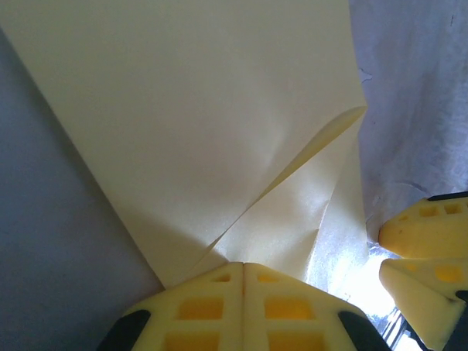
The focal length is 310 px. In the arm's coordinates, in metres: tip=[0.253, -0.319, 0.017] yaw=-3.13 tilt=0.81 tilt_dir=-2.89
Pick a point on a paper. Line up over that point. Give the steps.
Paper: at (188, 89)
Spot straight below the gripper: (236, 274)
Error right in the picture ≈ -0.016 m
Error up in the picture ≈ 0.056 m
Picture right, in the arm's axes = (cos(yaw), sin(yaw)) = (cos(-3.13), sin(-3.13)) = (-1.000, -0.012)
Picture up, in the arm's axes = (-sin(yaw), cos(yaw)) = (0.012, -1.000)
Move = error right × picture right + error up × picture up = -0.016 × (-1.000, -0.012) + 0.056 × (0.012, -1.000) = (0.017, -0.056) m
Target = tip + move = (0.253, -0.319) + (0.017, -0.056) = (0.270, -0.375) m
Length of the move = √(0.017² + (-0.056)²) = 0.059 m
Lined up already (within 0.02 m)? 0.059 ≥ 0.02, so no
